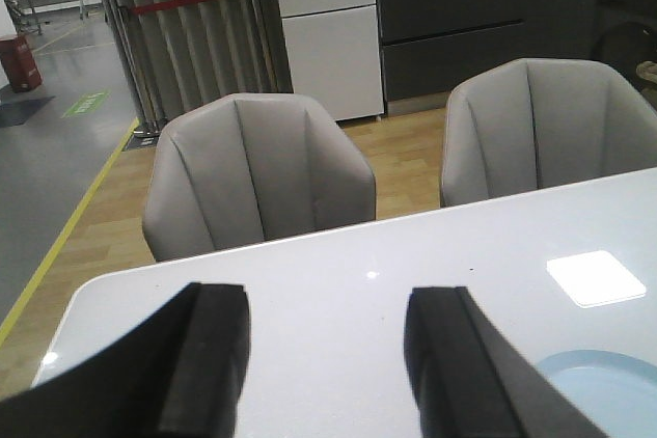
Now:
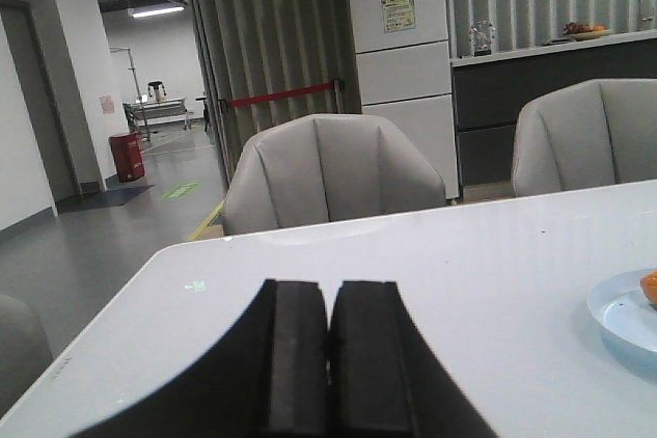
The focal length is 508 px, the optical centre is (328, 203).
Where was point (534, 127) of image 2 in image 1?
[462, 116]
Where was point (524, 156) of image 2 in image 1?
[452, 152]
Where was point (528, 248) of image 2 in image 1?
hidden
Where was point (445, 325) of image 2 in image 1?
[384, 425]
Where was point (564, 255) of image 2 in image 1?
[490, 311]
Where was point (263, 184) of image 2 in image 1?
[184, 182]
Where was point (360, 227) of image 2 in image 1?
[293, 253]
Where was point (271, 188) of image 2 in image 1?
[194, 184]
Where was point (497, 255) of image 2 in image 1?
hidden
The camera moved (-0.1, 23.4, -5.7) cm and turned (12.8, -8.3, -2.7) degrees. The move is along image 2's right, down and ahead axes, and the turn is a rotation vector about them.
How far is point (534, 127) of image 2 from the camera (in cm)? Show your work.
Match in image 1: (462, 116)
Lens distortion: small
Corrected for the turn = (462, 116) rotated by (-12.8, 8.3, 2.7) degrees = (544, 237)
Shift in y = 237 − 127 = 110 px
Pixels from centre = 237 − 203 = 34 px
Depth = (focal length × move down − pixels from centre × move ahead) ÷ shift = (508 × 23.4 − 34 × (-5.7)) ÷ 110 = (11887.2 − (-193.8)) ÷ 110 = 12081 ÷ 110 = 109.8 cm
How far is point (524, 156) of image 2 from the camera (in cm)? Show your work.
Match in image 1: (452, 152)
Lens distortion: small
Corrected for the turn = (452, 152) rotated by (-12.8, 8.3, 2.7) degrees = (534, 274)
Shift in y = 274 − 156 = 118 px
Pixels from centre = 274 − 203 = 71 px
Depth = (focal length × move down − pixels from centre × move ahead) ÷ shift = (508 × 23.4 − 71 × (-5.7)) ÷ 118 = (11887.2 − (-404.7)) ÷ 118 = 12291.9 ÷ 118 = 104.2 cm
